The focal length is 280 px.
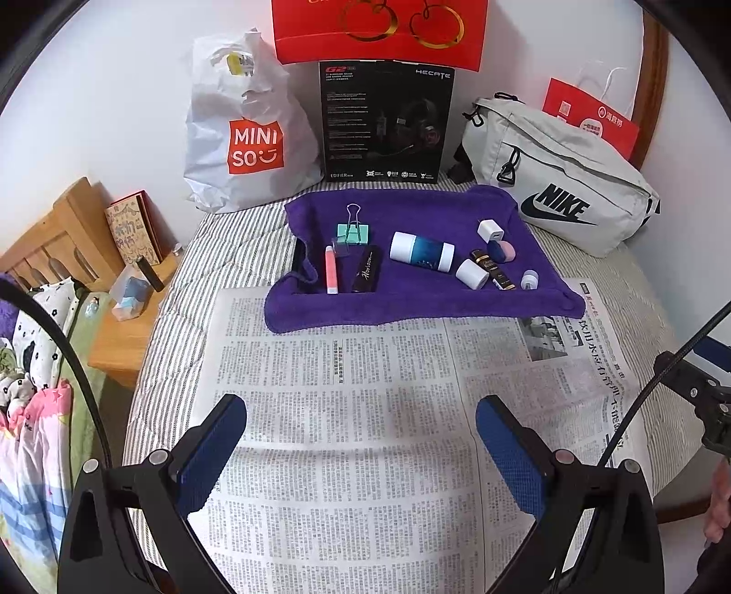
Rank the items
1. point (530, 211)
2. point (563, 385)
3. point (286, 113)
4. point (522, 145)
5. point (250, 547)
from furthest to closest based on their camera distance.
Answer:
point (530, 211)
point (522, 145)
point (286, 113)
point (563, 385)
point (250, 547)

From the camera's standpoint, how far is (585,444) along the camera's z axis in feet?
0.69

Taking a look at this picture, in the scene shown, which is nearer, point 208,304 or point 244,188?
point 208,304

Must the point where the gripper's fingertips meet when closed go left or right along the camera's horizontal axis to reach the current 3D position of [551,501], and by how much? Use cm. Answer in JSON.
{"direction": "right", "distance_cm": 4.9}

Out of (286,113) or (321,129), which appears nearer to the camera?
(286,113)

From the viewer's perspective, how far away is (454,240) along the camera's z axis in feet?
1.24

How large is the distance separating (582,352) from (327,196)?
420 millimetres

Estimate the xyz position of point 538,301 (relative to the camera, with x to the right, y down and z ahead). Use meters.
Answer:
(0.212, -0.019, 0.289)

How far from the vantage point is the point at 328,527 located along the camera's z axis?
0.608 feet

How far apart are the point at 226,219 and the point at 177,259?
0.970 ft

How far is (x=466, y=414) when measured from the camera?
24.4cm

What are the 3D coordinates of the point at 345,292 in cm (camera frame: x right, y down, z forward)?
(-1.9, -2.9, 32.6)

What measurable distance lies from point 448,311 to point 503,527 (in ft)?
0.77

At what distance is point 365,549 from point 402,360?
18.8 centimetres

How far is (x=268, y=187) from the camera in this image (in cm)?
40.1

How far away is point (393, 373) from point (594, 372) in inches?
10.33

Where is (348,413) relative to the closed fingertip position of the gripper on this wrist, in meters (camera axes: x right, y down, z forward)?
(-0.012, 0.053, 0.117)

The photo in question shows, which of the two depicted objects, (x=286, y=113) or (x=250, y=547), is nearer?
(x=250, y=547)

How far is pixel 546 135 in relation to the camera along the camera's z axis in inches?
12.37

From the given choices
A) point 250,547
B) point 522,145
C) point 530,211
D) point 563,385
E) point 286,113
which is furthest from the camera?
point 530,211

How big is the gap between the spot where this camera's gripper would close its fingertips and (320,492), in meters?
0.14

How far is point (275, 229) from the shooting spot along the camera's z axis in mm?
405

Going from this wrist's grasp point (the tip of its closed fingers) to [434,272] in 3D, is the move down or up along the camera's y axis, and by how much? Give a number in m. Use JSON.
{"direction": "up", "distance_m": 0.091}

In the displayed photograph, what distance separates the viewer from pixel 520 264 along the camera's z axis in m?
0.35

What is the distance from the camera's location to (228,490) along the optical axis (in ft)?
0.65

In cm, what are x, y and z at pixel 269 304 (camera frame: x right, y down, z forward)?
(-9.8, -1.4, 28.7)

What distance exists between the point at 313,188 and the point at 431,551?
54.4 centimetres
